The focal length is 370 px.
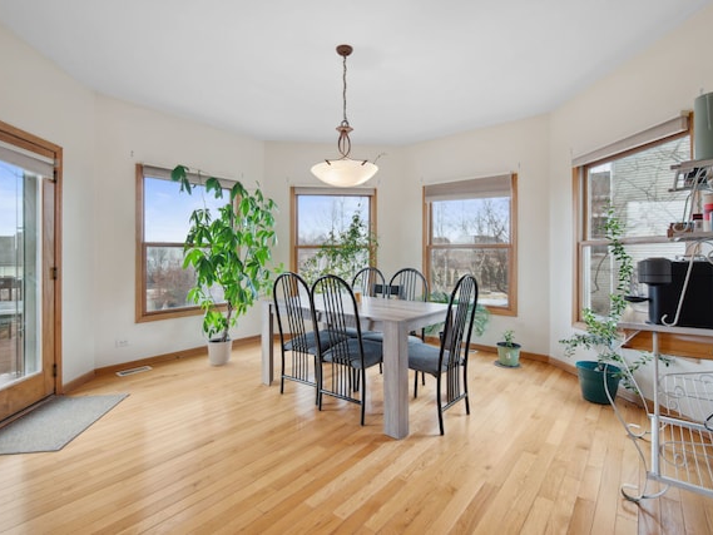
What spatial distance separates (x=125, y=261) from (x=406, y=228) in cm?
336

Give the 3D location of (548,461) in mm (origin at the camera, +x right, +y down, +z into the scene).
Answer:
(1086, 1100, 2101)

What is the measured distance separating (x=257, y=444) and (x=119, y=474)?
73 centimetres

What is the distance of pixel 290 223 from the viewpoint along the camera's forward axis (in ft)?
16.2

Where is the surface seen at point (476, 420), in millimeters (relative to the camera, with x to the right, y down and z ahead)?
(854, 1084, 2630)

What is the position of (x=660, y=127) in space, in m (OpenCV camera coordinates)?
(2.16, -1.00, 2.64)

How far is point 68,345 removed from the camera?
3206 millimetres

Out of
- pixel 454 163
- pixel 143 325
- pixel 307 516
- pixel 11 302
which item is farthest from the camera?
pixel 454 163

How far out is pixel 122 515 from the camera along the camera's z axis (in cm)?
165

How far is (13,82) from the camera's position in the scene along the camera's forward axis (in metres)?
2.60

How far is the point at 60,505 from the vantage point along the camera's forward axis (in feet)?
5.62

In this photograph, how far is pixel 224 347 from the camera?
3.94 metres

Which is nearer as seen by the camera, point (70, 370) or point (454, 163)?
point (70, 370)

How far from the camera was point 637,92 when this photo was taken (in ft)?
9.45

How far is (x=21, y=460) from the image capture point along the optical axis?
2.10 meters

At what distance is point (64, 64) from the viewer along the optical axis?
2990 millimetres

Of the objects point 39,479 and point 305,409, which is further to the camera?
point 305,409

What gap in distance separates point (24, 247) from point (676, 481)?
4244 millimetres

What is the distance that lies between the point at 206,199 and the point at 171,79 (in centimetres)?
145

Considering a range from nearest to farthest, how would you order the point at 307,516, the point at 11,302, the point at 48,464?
the point at 307,516
the point at 48,464
the point at 11,302

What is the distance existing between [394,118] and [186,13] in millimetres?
2332

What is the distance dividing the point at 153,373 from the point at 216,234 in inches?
59.1

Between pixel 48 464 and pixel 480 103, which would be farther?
pixel 480 103
